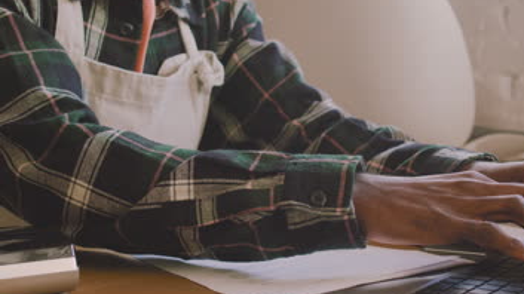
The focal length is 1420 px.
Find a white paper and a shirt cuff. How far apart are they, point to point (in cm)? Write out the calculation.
White paper: pixel (303, 270), depth ≈ 119.8 cm
Shirt cuff: pixel (322, 202), depth ≈ 115.1 cm
Difference in the image plane ≈ 6.1 cm
Depth difference = 119.8 - 115.1 = 4.7 cm
Total distance = √(difference in the image plane² + depth difference²) = √(6.1² + 4.7²) = 7.7 cm
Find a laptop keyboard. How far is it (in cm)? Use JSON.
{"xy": [505, 285], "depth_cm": 112.2}
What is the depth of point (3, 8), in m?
1.256
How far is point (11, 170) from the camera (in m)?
1.217
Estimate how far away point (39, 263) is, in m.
1.121
